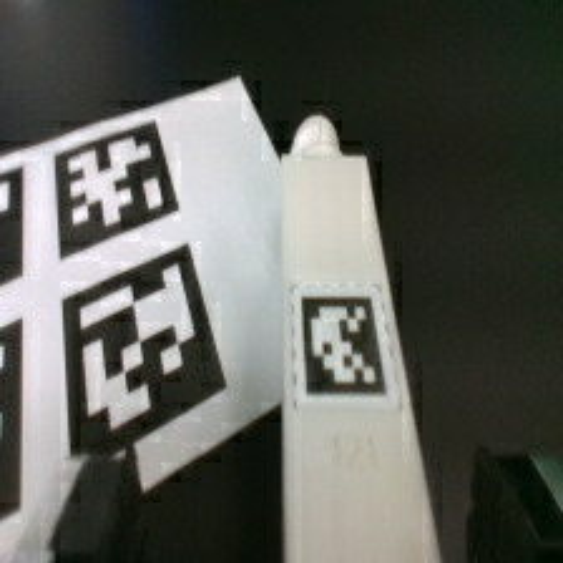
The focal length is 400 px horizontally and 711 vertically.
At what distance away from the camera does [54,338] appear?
142mm

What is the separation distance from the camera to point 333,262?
11.9 centimetres

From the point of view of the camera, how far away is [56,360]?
137 millimetres

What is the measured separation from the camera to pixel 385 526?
3.21 inches

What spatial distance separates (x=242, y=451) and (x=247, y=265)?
5.1 cm

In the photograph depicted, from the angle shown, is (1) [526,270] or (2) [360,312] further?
(1) [526,270]

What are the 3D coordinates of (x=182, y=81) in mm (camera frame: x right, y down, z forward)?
(-60, -64, 231)

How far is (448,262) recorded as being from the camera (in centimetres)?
16.5

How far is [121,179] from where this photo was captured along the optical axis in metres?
0.185

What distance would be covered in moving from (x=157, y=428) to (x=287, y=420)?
0.054 metres

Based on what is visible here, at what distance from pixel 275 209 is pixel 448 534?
10.2cm

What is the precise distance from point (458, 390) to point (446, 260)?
0.132ft

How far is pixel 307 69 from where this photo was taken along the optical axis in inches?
9.50

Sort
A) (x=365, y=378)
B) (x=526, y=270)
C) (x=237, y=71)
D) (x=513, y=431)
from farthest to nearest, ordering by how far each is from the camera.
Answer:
(x=237, y=71) → (x=526, y=270) → (x=513, y=431) → (x=365, y=378)

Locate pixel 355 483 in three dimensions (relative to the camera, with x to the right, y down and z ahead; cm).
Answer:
(1.5, 2.5, 8.6)

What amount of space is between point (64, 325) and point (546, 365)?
0.569 ft

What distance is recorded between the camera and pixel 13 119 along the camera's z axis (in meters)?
0.208

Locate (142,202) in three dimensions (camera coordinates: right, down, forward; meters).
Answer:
(-0.064, -0.019, 0.179)

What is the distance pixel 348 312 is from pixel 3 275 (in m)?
0.136

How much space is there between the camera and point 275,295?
15.5 cm

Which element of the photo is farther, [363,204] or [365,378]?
[363,204]

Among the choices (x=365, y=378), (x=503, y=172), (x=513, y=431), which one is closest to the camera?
(x=365, y=378)

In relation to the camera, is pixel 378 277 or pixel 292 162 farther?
pixel 292 162
